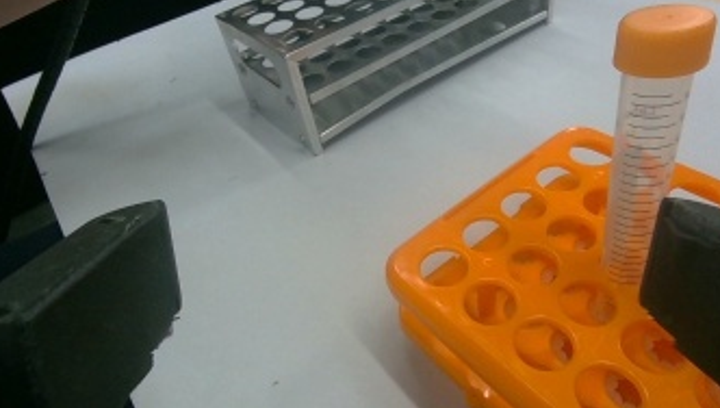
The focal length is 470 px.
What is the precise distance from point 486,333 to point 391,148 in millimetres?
181

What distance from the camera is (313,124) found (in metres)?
0.31

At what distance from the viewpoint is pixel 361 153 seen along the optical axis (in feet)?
1.03

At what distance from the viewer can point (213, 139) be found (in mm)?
357

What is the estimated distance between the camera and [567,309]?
0.503ft

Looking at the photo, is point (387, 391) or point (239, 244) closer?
point (387, 391)

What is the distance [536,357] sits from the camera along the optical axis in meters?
0.14

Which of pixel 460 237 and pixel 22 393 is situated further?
pixel 460 237

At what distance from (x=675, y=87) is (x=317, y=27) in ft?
0.72

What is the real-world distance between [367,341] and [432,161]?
0.422ft

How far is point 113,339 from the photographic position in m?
0.07

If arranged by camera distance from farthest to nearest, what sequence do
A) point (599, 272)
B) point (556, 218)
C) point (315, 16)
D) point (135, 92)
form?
point (135, 92), point (315, 16), point (556, 218), point (599, 272)

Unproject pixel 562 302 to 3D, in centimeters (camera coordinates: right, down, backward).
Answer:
(6.8, 3.3, -15.5)

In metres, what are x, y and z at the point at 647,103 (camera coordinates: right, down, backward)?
(0.074, -0.026, -0.119)

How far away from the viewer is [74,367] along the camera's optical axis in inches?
2.41

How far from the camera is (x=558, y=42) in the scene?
372mm

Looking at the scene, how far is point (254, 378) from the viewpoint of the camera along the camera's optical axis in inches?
8.15

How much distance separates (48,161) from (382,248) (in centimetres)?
29.1

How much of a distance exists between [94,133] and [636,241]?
0.40 m

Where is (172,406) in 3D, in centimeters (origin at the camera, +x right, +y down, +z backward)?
(-8.1, 8.8, -20.4)

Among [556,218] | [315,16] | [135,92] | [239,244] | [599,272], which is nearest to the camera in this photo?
[599,272]

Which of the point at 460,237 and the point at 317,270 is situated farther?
the point at 317,270

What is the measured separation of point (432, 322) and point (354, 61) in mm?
204
